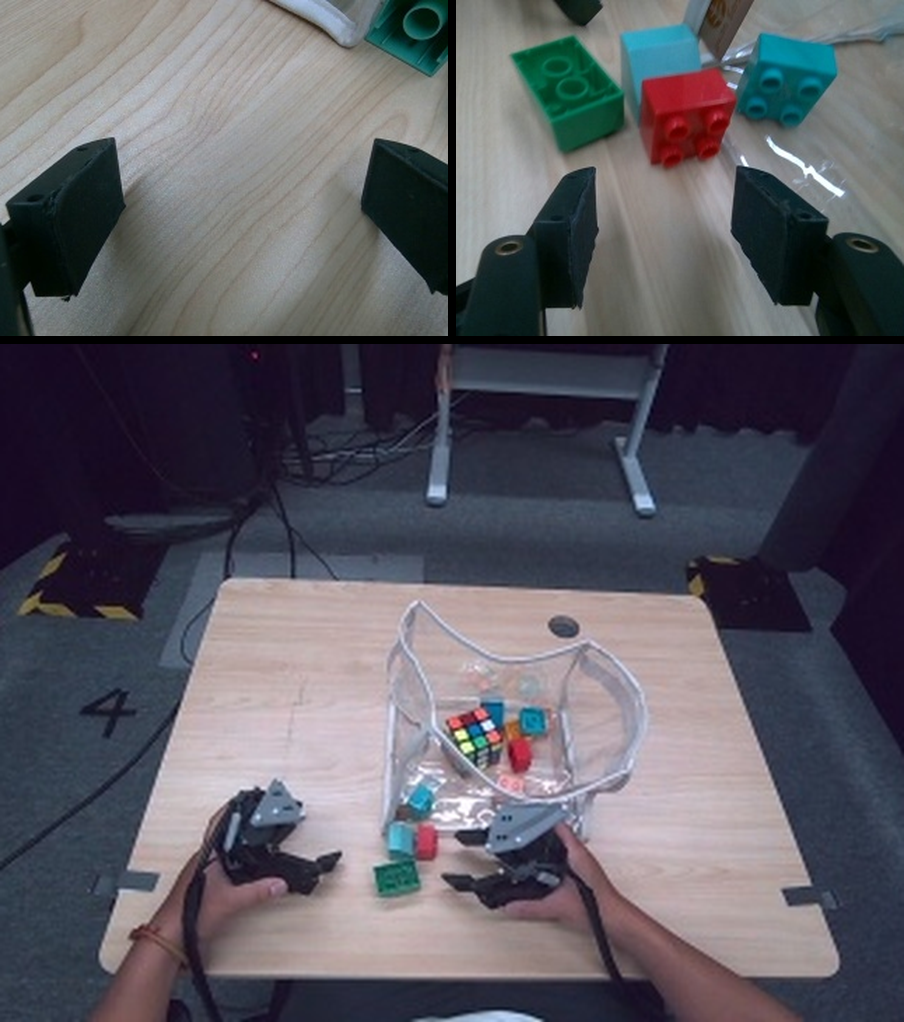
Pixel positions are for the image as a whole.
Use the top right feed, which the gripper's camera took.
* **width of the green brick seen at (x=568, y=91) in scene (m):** 0.029
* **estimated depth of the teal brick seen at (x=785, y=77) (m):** 0.124
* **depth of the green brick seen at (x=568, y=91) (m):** 0.128
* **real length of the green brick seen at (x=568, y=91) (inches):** 1.9
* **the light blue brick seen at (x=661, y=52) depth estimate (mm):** 126
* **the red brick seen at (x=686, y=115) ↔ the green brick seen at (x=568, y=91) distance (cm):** 5.2
